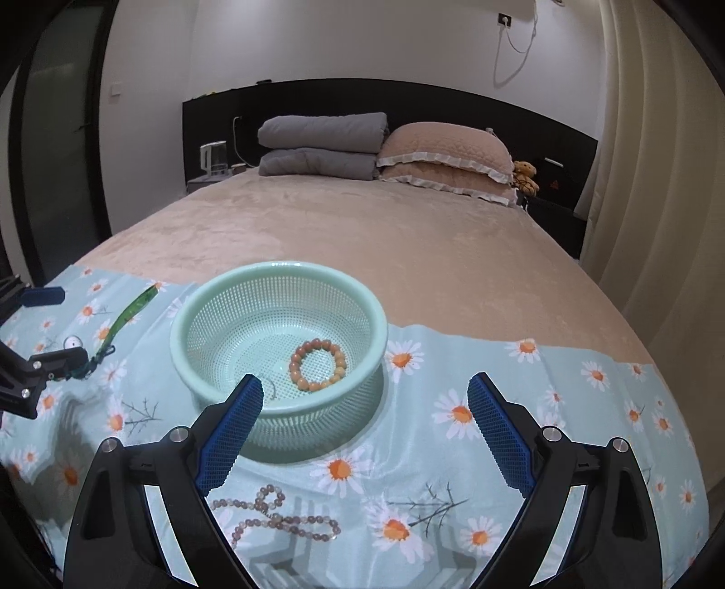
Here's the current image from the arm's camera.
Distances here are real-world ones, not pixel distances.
| the point at (318, 173) → the point at (337, 459) length | 130.1 centimetres. |
| farther from camera (the point at (146, 369) vs the point at (535, 228)) | The point at (535, 228). |
| the point at (557, 132)/the point at (508, 373) closer to camera | The point at (508, 373). |
| depth at the point at (318, 173) | 125.3 centimetres. |
| nearest to cam (the point at (429, 277)|the point at (337, 459)) | The point at (337, 459). |
